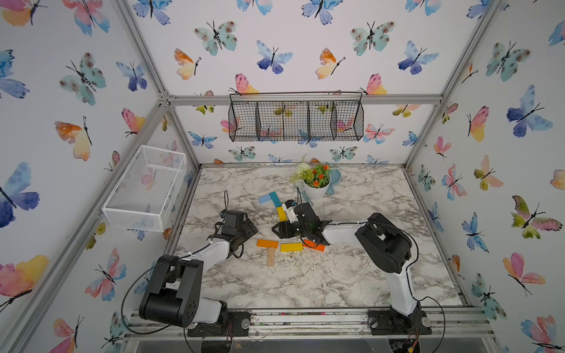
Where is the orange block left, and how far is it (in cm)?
(260, 242), 93.8 cm
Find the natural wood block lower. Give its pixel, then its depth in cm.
(270, 261), 88.3 cm
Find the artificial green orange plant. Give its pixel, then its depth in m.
(318, 176), 0.984 m
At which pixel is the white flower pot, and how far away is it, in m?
(317, 194), 1.036 m
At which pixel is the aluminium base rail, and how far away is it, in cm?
(400, 324), 65.2 cm
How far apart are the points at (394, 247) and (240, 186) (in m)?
0.804
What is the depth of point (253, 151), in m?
1.219
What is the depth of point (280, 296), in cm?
81.9
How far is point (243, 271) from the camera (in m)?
0.875
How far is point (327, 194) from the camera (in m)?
1.081
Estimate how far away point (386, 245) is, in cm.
54.3
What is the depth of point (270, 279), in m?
0.856
